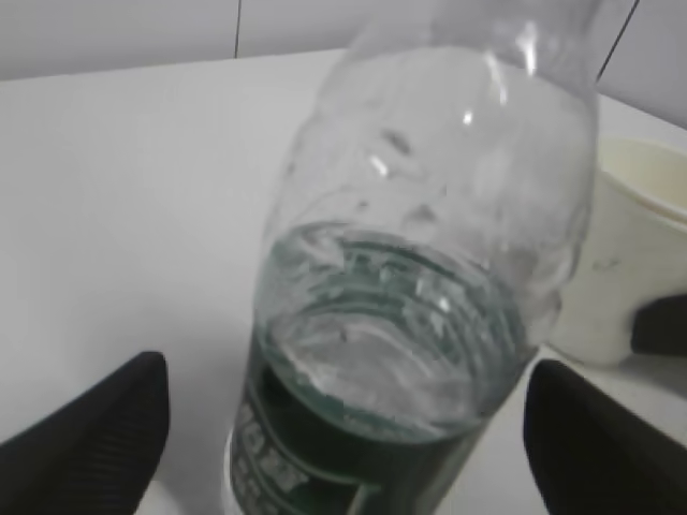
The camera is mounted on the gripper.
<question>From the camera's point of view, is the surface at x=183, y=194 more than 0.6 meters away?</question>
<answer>No</answer>
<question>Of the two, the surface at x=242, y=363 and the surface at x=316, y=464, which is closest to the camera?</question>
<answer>The surface at x=316, y=464</answer>
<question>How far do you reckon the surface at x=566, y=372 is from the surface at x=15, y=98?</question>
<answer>Approximately 0.340 meters</answer>
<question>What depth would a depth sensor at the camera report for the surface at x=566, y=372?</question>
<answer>Approximately 0.111 meters</answer>
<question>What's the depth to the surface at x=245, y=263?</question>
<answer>Approximately 0.239 meters</answer>
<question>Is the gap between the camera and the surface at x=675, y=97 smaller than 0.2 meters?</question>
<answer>No</answer>
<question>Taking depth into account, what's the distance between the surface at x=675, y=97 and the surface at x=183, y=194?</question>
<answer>Approximately 0.581 meters</answer>
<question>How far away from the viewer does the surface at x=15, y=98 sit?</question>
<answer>Approximately 0.320 meters</answer>
